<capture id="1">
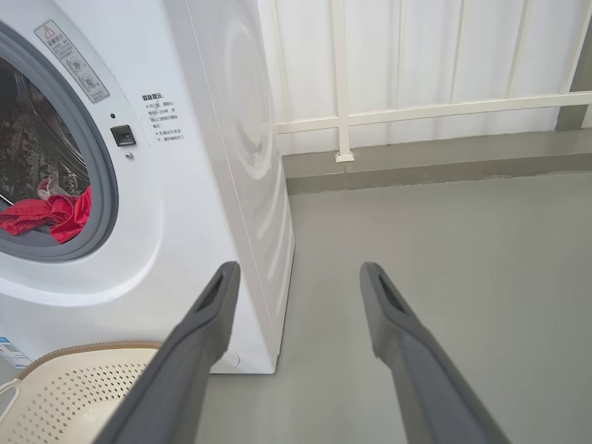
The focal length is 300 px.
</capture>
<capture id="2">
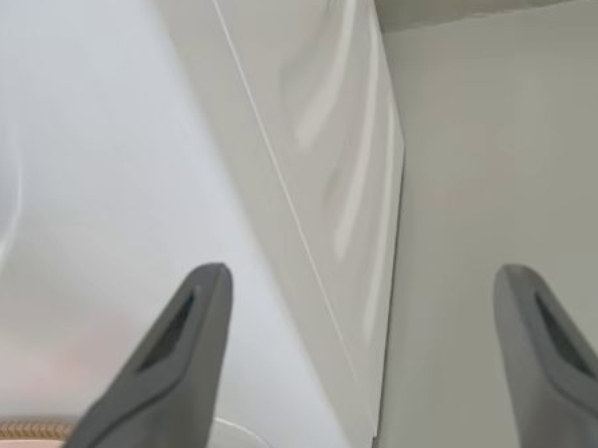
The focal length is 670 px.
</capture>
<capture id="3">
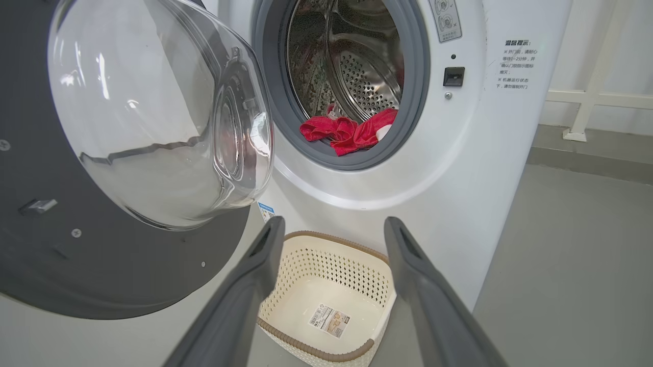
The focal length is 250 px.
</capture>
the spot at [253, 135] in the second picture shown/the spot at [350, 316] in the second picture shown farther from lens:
spot at [350, 316] in the second picture shown
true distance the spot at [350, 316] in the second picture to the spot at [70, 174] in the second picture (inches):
9.4
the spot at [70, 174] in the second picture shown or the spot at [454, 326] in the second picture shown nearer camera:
spot at [70, 174] in the second picture shown
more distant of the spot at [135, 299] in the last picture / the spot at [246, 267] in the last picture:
spot at [135, 299] in the last picture
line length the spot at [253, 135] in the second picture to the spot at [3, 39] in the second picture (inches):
4.6
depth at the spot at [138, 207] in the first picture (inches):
15.4
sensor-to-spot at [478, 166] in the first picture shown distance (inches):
43.8
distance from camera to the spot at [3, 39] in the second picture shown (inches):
10.7
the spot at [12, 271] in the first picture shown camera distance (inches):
18.7
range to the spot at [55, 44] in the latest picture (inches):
7.2
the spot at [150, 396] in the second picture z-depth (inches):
3.2
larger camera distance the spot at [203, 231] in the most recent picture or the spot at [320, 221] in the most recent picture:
spot at [320, 221] in the most recent picture
